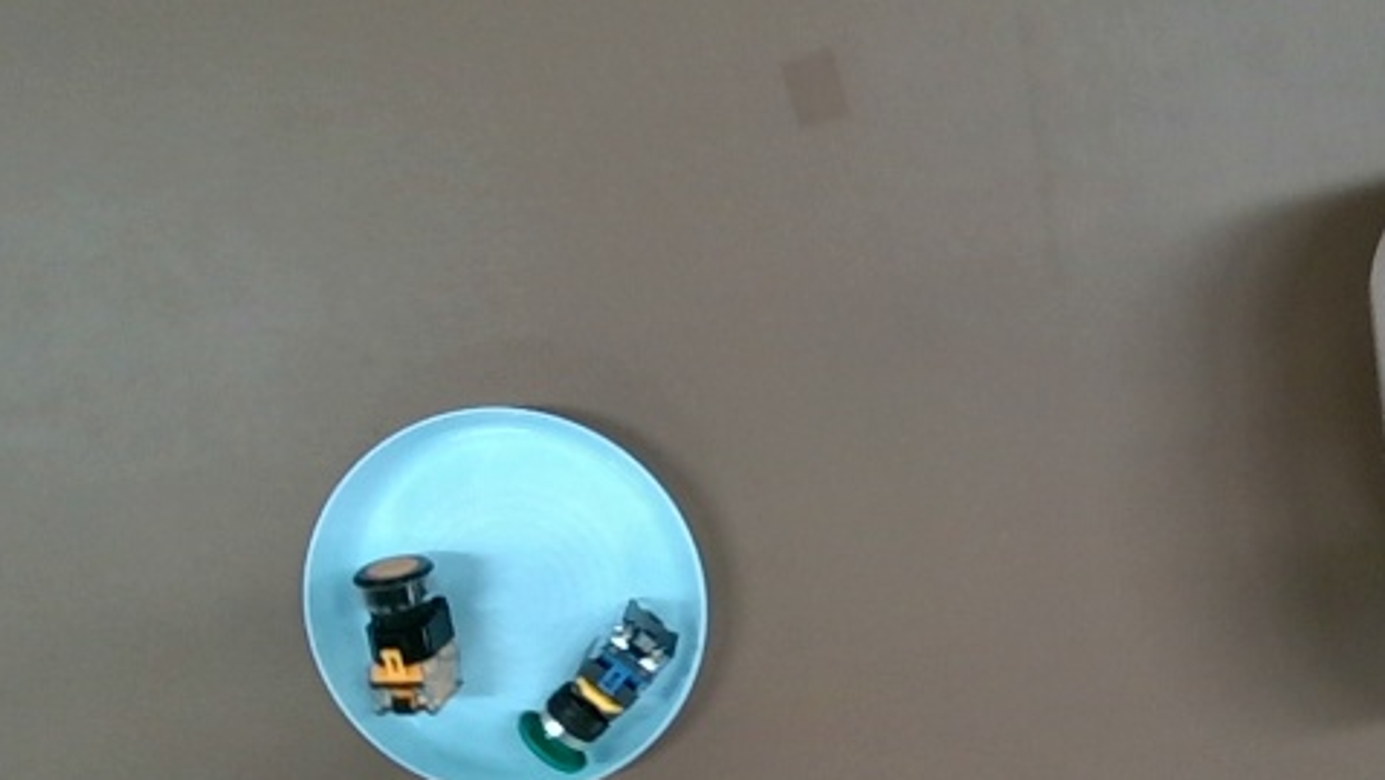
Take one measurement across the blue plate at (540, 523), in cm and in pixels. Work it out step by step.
True span ≈ 18.5 cm
Opposite edges: (305, 603), (705, 603)
Span in pixels = 705 - 305 = 400 px
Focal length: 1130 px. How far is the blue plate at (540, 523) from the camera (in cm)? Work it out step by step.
Depth = focal length × true span / span in pixels = 1130 × 18.5 / 400 = 52.3 cm
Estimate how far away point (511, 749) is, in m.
0.541
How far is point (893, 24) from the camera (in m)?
0.486
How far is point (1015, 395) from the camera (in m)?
0.517
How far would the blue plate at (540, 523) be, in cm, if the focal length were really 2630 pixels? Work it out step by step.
Depth = focal length × true span / span in pixels = 2630 × 18.5 / 400 = 121.6 cm
